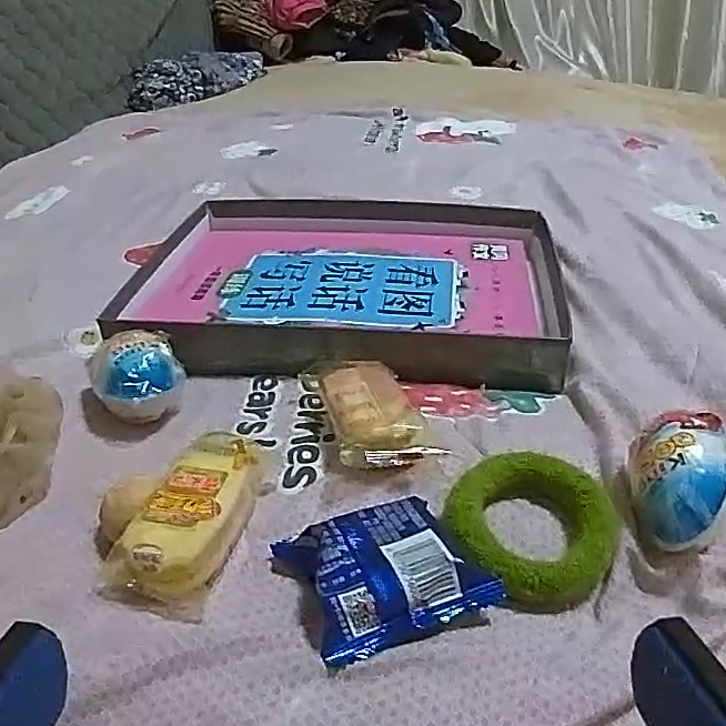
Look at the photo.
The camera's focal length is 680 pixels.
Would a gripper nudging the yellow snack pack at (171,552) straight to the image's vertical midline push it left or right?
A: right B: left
A
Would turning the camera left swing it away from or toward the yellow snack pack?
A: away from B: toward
B
